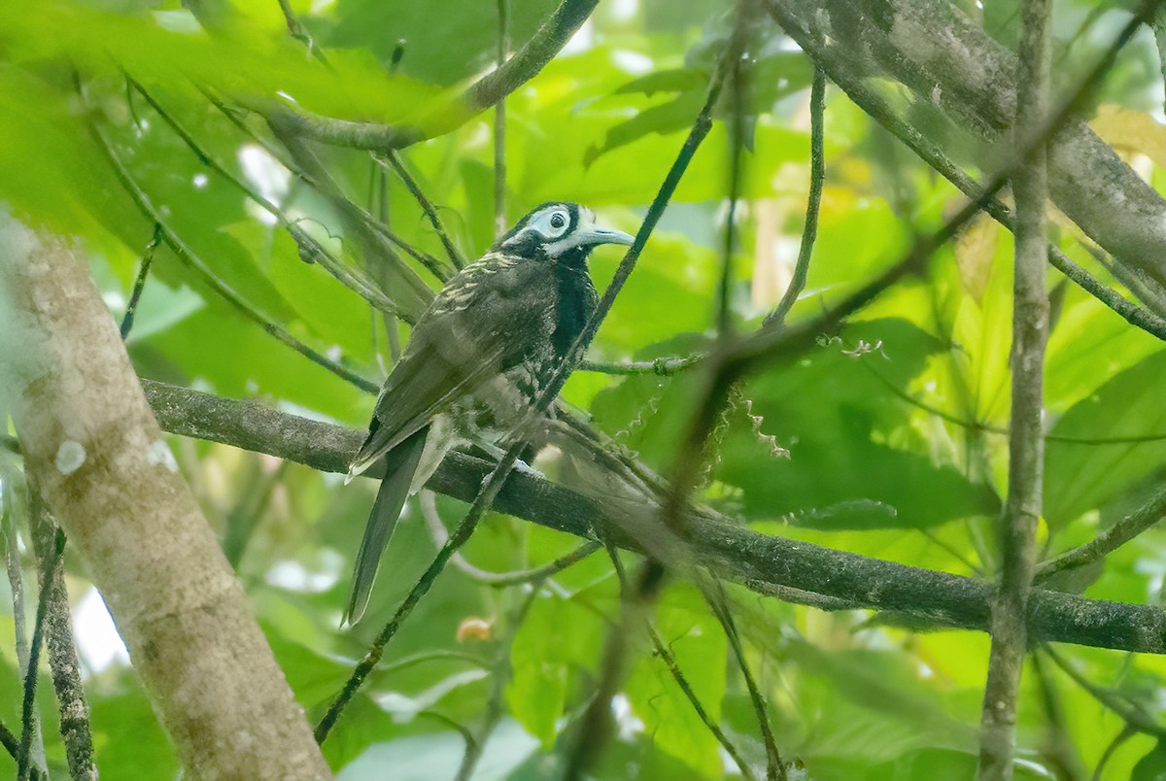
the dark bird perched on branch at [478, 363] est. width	82 mm
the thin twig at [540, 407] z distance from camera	657 mm
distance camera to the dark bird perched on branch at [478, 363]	875 mm
